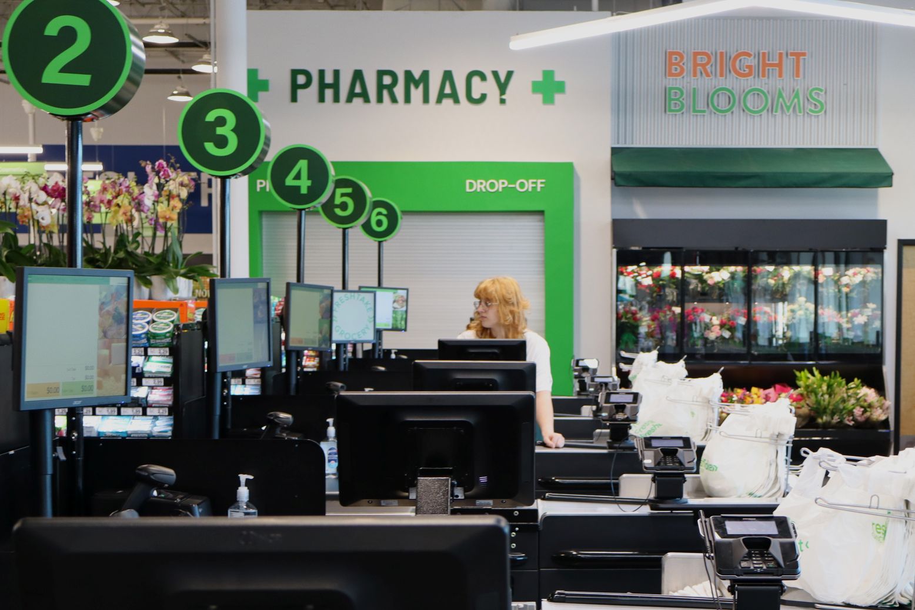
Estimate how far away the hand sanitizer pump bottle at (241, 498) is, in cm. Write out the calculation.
Edge pixels: (242, 473), (242, 517)
Real size ≈ 10.1 cm
Apparent size = 517 − 473 = 44 px
Focal length ≈ 1010 px
Depth = focal length × real size ÷ apparent size = 1010 × 10.1 ÷ 44 = 231.8 cm
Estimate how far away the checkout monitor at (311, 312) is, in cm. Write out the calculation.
Edge pixels: (308, 284), (308, 350)
Real size ≈ 31.1 cm
Apparent size = 350 − 284 = 66 px
Depth = focal length × real size ÷ apparent size = 1010 × 31.1 ÷ 66 = 475.9 cm
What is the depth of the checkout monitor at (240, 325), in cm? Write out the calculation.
Edge pixels: (240, 278), (240, 370)
Real size ≈ 31.9 cm
Apparent size = 370 − 278 = 92 px
Depth = focal length × real size ÷ apparent size = 1010 × 31.9 ÷ 92 = 350.2 cm
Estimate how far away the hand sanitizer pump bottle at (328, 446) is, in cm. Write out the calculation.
Edge pixels: (327, 419), (330, 475)
Real size ≈ 21.3 cm
Apparent size = √((330 − 327)² + (475 − 419)²) = 56 px
Depth = focal length × real size ÷ apparent size = 1010 × 21.3 ÷ 56 = 384.2 cm
